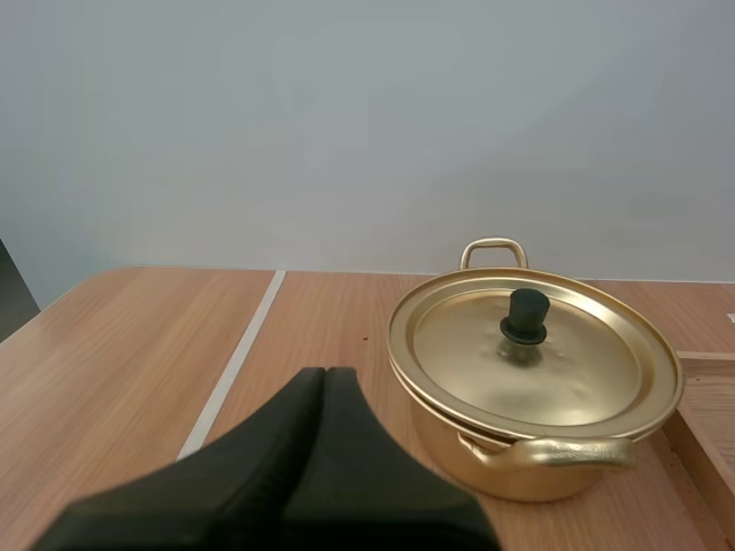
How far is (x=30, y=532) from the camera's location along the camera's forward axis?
9.72 inches

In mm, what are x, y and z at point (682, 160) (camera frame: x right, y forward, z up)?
(282, 406, 105)

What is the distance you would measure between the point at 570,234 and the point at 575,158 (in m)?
0.08

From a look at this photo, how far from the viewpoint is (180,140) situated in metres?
0.44

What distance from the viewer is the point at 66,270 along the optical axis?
1.760ft

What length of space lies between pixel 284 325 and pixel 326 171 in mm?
156

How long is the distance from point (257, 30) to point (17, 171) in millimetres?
311

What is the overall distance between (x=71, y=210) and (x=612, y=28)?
559 millimetres

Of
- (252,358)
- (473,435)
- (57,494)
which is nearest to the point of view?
(473,435)

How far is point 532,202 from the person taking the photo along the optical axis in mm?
441

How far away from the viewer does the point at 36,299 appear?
1.851 feet

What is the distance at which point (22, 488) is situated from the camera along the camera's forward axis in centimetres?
27.0

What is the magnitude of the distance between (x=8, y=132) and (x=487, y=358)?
1.675 feet

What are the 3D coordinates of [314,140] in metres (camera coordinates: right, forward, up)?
(-0.059, 0.424, 0.127)

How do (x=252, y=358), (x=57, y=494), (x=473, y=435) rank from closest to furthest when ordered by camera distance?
1. (x=473, y=435)
2. (x=57, y=494)
3. (x=252, y=358)

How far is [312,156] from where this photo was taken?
0.43 meters

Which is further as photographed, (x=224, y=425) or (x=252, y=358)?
(x=252, y=358)

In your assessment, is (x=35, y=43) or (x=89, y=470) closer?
(x=89, y=470)

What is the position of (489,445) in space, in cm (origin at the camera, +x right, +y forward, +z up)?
(5.6, 22.1, -8.5)

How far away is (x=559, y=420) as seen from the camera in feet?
0.72

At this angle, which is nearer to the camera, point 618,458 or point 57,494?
point 618,458

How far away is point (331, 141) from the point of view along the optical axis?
1.390 ft

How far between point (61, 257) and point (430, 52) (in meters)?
0.48
